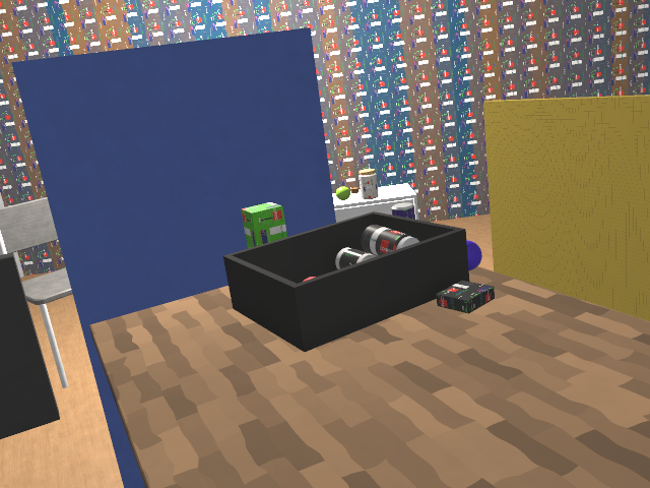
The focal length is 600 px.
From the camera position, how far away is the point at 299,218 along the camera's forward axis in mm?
1880

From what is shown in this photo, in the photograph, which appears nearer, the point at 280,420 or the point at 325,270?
the point at 280,420

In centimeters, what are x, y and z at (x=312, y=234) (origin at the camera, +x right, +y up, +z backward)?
(-2.9, 2.2, -135.2)

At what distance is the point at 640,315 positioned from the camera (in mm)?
1422

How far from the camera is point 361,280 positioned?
3.553ft

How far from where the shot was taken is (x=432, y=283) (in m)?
1.180

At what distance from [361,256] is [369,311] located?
0.769 feet

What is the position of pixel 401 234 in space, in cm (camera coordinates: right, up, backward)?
(15.8, 2.0, -124.5)

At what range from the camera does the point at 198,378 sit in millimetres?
997

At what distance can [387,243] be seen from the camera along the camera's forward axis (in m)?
1.247

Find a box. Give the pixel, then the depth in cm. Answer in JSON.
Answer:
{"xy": [465, 296], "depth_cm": 112.0}

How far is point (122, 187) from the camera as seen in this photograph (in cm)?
161.7

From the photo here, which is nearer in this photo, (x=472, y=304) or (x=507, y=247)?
(x=472, y=304)

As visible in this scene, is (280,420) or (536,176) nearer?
(280,420)

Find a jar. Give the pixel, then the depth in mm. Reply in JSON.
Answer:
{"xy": [384, 240], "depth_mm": 1257}

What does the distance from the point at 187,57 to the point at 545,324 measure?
3.809 ft

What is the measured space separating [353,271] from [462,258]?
0.877 feet

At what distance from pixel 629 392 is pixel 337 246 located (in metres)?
0.724

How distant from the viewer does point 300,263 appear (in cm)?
134.7
